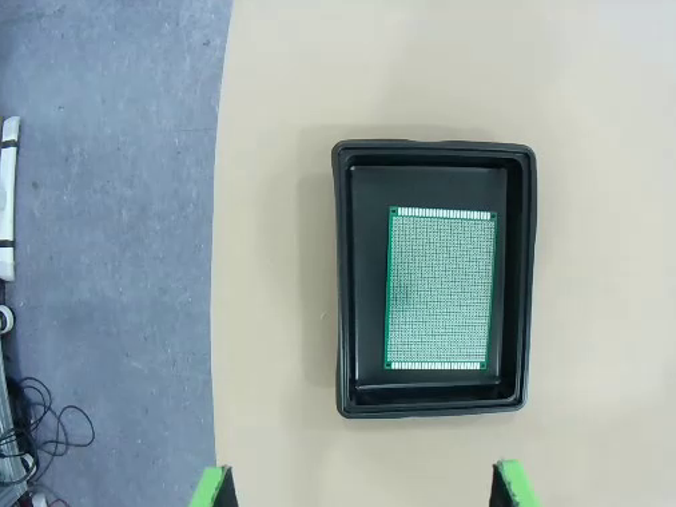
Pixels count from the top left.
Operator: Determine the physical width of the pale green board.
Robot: 80 millimeters.
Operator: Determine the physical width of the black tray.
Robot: 133 millimeters.
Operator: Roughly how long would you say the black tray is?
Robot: 189 millimeters.
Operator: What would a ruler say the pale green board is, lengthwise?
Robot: 120 millimeters.
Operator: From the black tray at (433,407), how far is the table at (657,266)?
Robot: 227 millimeters.
